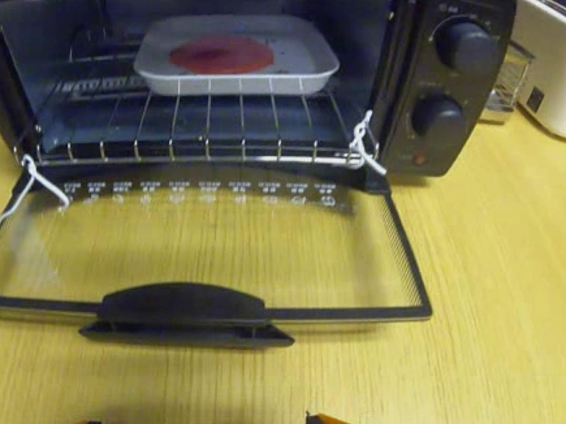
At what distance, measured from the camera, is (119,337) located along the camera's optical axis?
190 millimetres

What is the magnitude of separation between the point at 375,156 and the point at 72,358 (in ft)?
0.755

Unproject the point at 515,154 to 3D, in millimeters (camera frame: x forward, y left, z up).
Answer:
(387, -248, 74)

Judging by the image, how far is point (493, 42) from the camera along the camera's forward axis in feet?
0.645

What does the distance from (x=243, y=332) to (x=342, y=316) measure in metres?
0.049

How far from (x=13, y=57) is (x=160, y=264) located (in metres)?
0.174

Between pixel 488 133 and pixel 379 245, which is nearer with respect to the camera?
pixel 379 245

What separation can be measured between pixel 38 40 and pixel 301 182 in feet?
0.718

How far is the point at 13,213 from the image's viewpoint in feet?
0.850

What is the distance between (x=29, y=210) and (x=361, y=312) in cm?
24.0

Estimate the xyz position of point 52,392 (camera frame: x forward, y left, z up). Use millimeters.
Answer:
(175, 117, -108)

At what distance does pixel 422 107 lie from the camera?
0.240 meters

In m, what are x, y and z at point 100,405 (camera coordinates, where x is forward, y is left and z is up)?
(0.174, 0.088, -0.111)

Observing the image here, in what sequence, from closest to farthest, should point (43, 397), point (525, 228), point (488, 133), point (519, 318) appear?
1. point (43, 397)
2. point (519, 318)
3. point (525, 228)
4. point (488, 133)

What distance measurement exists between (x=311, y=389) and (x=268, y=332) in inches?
1.62

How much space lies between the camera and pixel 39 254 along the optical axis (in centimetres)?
23.8

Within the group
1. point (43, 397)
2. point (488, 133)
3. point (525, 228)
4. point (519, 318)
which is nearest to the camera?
point (43, 397)

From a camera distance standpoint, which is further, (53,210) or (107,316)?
(53,210)

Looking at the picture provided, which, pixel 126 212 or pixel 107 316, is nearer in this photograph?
pixel 107 316

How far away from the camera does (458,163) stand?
0.358m

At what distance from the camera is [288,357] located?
207 millimetres

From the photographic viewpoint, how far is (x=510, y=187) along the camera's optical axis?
1.115 ft

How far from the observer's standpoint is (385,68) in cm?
22.5
